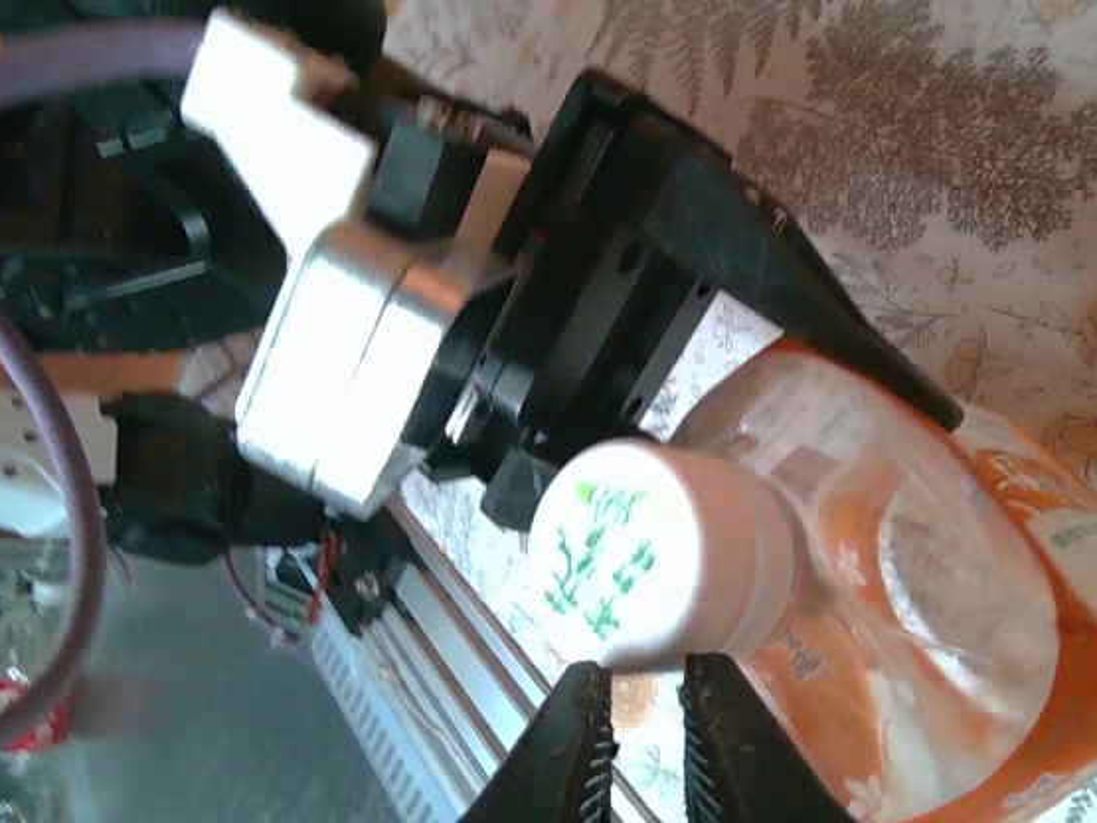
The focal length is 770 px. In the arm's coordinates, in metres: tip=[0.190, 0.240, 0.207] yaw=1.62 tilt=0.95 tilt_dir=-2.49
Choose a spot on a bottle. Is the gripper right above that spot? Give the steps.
Bottle: at (951, 624)
Spot straight below the gripper: (831, 673)
Error right in the picture ≈ 0.022 m
Error up in the picture ≈ 0.008 m
Picture right, in the arm's axes = (cos(yaw), sin(yaw)) = (cos(1.62), sin(1.62)) = (-0.049, 0.999)
Picture up, in the arm's axes = (-sin(yaw), cos(yaw)) = (-0.999, -0.049)
Move = error right × picture right + error up × picture up = 0.022 × (-0.049, 0.999) + 0.008 × (-0.999, -0.049) = (-0.009, 0.022) m
New position = tip + move = (0.190, 0.240) + (-0.009, 0.022) = (0.181, 0.262) m
Distance to move = √((-0.009)² + 0.022²) = 0.024 m
Lined up (within 0.02 m)? 0.024 ≥ 0.02, so no
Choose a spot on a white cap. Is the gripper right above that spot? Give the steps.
White cap: at (661, 547)
Spot straight below the gripper: (831, 673)
Error right in the picture ≈ 0.007 m (as if seen from straight overhead; perspective puts the point's pixel left of the landing spot)
Error up in the picture ≈ 0.017 m
Picture right, in the arm's axes = (cos(yaw), sin(yaw)) = (cos(1.62), sin(1.62)) = (-0.049, 0.999)
Picture up, in the arm's axes = (-sin(yaw), cos(yaw)) = (-0.999, -0.049)
Move = error right × picture right + error up × picture up = 0.007 × (-0.049, 0.999) + 0.017 × (-0.999, -0.049) = (-0.017, 0.006) m
New position = tip + move = (0.190, 0.240) + (-0.017, 0.006) = (0.173, 0.246) m
Distance to move = √((-0.017)² + 0.006²) = 0.018 m
Lined up (within 0.02 m)? 0.018 < 0.02, so yes
